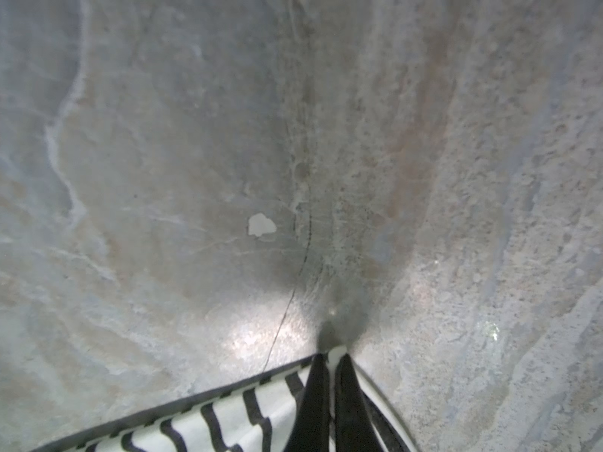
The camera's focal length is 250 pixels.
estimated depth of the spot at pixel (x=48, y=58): 7 cm
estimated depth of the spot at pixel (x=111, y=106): 7 cm
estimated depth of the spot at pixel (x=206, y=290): 9 cm
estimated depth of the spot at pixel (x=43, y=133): 8 cm
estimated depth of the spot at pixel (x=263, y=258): 8 cm
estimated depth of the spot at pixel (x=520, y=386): 9 cm
